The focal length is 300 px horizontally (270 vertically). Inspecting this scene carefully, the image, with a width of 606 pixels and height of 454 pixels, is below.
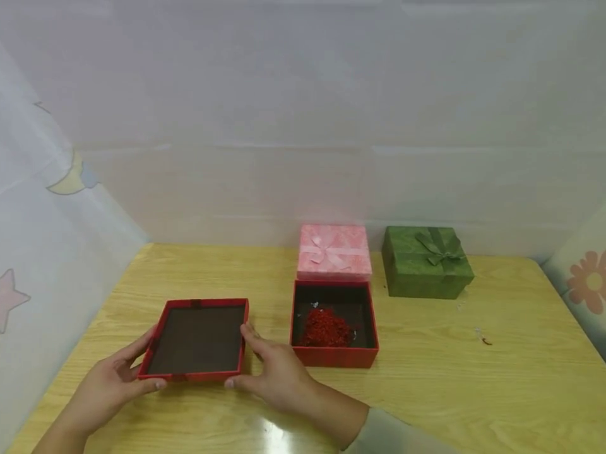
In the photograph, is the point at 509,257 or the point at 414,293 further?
the point at 509,257

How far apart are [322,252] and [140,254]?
1.497ft

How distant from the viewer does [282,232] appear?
716 millimetres

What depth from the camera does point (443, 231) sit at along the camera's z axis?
67.1cm

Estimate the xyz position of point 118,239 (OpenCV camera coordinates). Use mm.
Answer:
(-394, 31, 640)

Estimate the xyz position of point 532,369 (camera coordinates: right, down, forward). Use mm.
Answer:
(411, 284, 538)

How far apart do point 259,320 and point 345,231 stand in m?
0.28

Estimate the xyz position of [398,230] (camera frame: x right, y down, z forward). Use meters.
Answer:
(0.214, 0.009, 0.669)

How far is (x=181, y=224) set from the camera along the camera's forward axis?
70.0 centimetres

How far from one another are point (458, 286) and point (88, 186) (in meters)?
0.76

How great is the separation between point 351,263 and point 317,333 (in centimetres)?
15.9

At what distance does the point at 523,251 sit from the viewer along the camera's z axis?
2.329 ft

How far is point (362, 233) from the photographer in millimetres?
670

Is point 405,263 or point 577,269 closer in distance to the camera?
point 405,263

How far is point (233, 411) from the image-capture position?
49.4cm

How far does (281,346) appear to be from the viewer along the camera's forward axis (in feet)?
1.46

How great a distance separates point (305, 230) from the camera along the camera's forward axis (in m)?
0.68

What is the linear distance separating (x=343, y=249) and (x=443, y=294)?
232mm

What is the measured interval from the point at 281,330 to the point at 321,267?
6.38 inches

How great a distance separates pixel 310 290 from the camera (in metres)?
0.65
